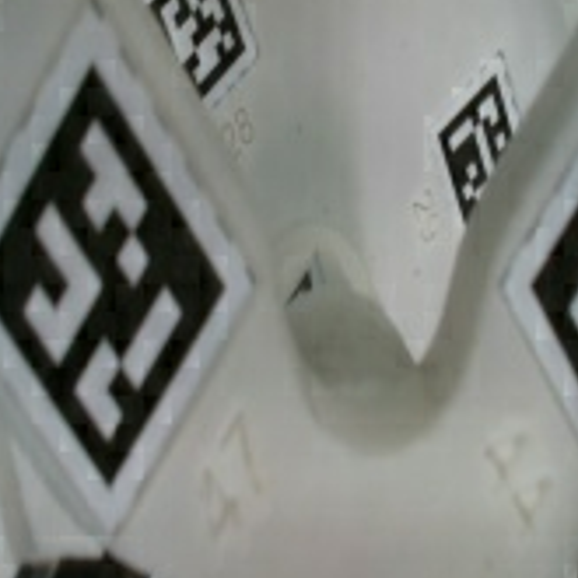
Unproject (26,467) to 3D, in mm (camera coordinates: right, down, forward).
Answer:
(-82, 31, 177)

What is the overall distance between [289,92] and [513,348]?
4.41 inches

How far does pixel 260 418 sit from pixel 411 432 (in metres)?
0.020

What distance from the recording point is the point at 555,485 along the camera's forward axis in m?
0.070

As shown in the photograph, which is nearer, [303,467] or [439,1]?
[303,467]

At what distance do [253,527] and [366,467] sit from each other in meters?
0.015

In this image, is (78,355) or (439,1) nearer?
(78,355)

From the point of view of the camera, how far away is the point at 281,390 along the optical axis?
0.068 metres

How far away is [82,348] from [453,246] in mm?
137

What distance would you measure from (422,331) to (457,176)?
0.030 meters

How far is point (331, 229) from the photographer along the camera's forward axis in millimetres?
174

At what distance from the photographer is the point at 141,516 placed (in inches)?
2.43

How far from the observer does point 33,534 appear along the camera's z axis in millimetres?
179

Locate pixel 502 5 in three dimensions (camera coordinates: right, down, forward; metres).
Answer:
(0.065, -0.049, 0.167)

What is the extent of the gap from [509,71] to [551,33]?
1.3cm

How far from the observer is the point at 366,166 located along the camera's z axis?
0.172 meters

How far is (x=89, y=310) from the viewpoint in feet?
0.207

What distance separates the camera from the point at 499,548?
71mm

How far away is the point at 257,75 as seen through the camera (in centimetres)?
16.8

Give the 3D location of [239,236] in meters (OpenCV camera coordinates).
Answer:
(-0.006, -0.003, 0.066)

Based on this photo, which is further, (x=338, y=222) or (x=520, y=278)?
(x=338, y=222)
